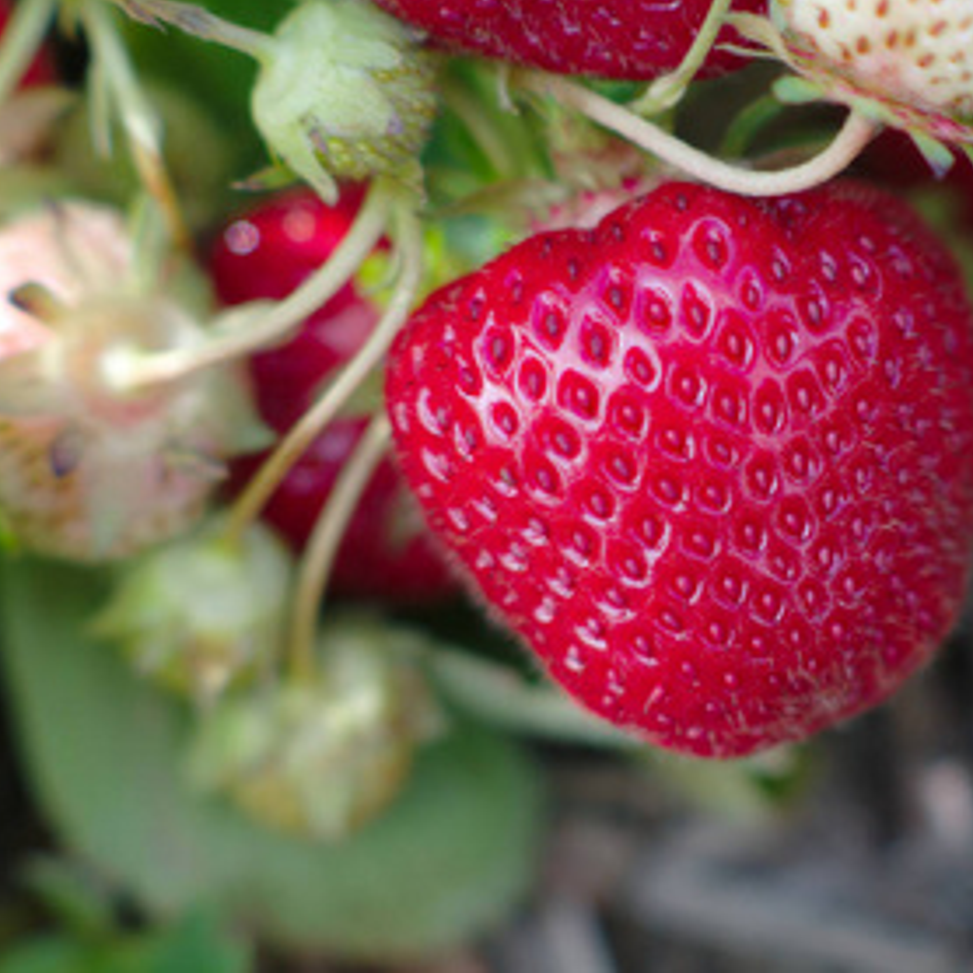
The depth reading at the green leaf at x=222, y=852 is 0.21m.
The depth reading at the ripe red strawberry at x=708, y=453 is 0.15m.
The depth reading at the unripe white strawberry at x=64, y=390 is 0.17m.
